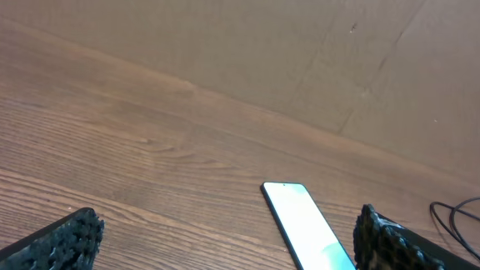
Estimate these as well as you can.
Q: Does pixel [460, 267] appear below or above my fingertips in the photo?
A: below
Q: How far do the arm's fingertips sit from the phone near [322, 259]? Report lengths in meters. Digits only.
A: 0.267
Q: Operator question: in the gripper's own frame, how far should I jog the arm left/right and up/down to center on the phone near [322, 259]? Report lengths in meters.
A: 0.106 to the right, 0.201 down
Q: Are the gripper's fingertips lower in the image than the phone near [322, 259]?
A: no
